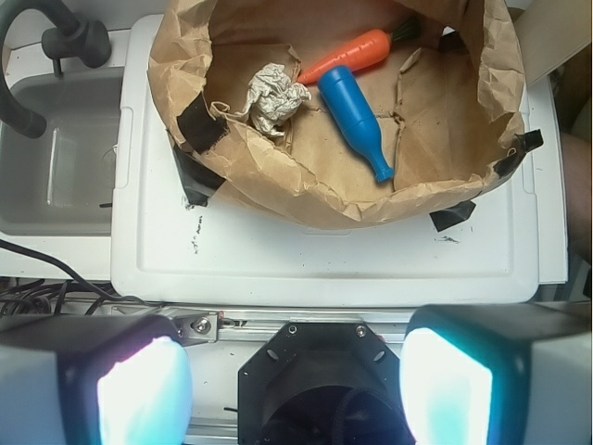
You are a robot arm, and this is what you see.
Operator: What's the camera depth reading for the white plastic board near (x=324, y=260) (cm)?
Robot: Roughly 28.5 centimeters.
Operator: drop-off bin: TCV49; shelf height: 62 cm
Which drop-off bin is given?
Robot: TCV49
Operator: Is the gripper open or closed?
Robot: It is open.
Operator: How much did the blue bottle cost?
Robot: I can't tell from the photo.
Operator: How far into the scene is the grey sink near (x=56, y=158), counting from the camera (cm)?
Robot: About 36.7 centimeters from the camera.
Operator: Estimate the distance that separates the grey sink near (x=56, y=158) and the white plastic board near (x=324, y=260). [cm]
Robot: approx 35.5 centimeters
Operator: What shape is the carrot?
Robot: The carrot is long and tapers to a point at one end.
